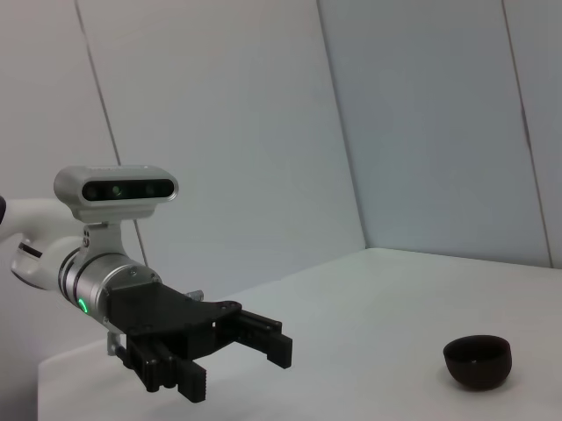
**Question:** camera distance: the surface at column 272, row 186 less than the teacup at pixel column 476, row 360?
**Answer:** No.

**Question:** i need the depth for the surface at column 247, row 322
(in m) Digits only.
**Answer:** 0.389

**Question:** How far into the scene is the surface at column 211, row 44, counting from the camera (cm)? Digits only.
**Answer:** 86.3

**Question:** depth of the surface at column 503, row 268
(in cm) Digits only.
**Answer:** 71.0

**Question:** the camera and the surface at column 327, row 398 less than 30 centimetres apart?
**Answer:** No.

